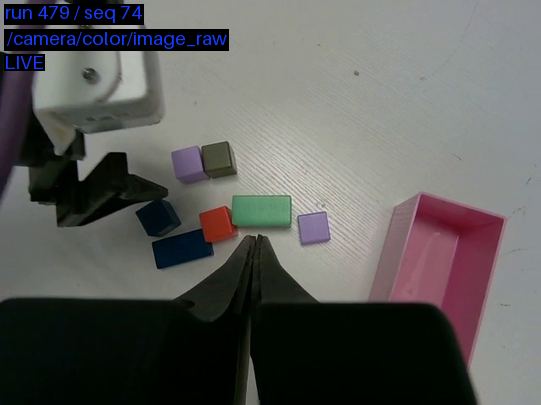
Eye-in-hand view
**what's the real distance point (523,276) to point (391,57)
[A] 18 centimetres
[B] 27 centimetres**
[B]

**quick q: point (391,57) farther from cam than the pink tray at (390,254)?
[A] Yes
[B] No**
[A]

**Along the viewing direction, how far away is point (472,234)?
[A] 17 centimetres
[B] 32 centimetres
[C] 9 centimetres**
[B]

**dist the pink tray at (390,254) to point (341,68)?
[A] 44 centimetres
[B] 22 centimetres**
[B]

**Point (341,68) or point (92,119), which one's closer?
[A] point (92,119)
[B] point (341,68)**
[A]

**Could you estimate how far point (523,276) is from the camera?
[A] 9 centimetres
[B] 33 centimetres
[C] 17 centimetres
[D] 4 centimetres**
[B]

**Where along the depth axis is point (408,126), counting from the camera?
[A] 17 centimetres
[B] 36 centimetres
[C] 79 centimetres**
[B]

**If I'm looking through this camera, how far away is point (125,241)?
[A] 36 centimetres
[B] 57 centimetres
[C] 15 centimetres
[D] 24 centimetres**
[A]

